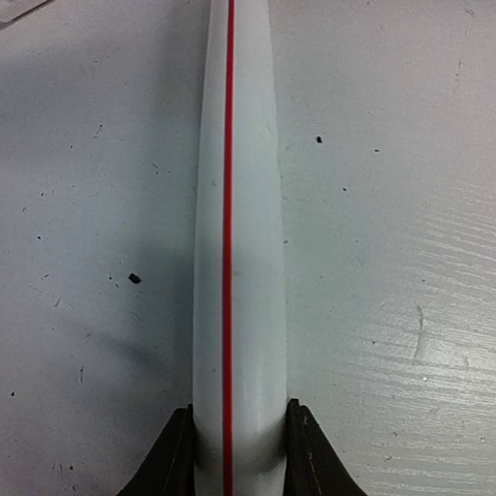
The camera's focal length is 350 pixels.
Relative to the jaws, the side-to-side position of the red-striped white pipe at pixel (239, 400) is 0.2cm to the left.
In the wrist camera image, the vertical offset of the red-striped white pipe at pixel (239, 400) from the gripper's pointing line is 1.1cm up.
